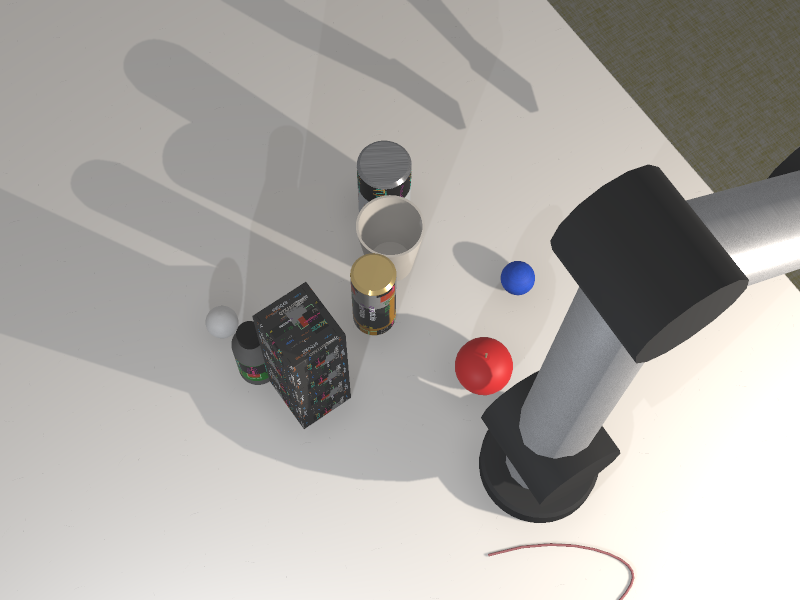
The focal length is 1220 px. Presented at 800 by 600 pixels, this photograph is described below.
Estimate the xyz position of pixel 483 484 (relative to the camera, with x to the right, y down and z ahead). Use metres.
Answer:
(0.098, 0.216, 1.428)

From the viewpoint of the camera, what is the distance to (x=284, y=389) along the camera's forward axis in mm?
1403

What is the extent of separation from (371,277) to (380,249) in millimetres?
162

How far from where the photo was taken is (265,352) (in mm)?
1361

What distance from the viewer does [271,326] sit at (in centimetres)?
128.1

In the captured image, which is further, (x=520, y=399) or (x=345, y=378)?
(x=345, y=378)

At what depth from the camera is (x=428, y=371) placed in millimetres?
1490

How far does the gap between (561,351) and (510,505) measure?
0.361 m

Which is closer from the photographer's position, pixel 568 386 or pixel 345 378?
pixel 568 386

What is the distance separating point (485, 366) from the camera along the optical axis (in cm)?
142.7

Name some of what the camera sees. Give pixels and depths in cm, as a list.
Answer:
- cup [391,231]: 153.1 cm
- can [373,293]: 138.6 cm

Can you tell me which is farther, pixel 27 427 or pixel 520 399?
pixel 27 427

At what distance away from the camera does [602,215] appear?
0.917 m

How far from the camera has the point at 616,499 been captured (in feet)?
4.695

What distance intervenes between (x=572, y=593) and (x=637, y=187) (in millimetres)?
629

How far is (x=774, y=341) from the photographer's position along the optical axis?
4.953 feet

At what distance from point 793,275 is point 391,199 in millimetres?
1150

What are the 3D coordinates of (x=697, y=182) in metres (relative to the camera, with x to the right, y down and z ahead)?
(0.388, -0.153, 1.594)
